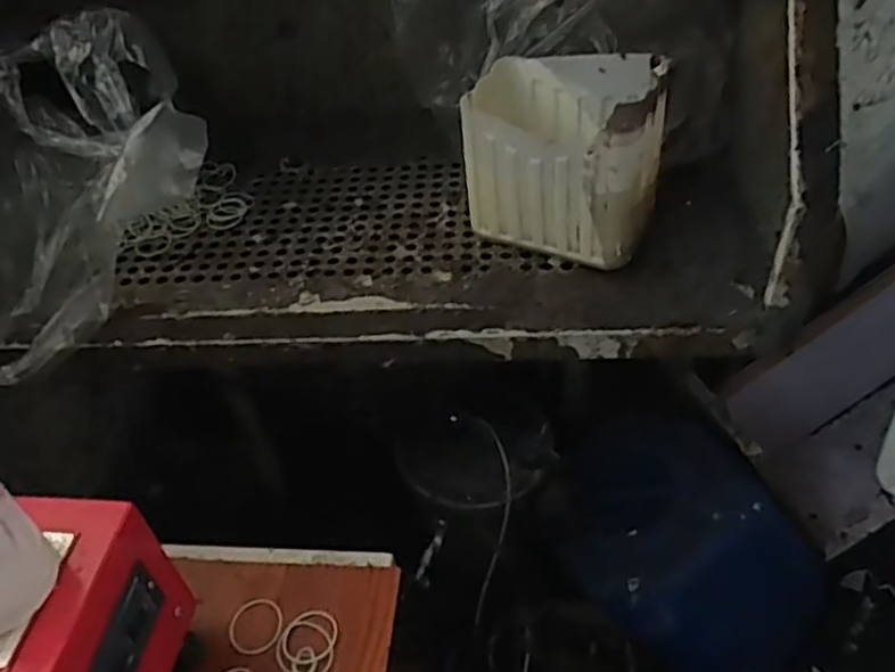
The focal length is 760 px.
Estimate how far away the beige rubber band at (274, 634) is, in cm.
67.1
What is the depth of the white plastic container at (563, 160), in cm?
82.8
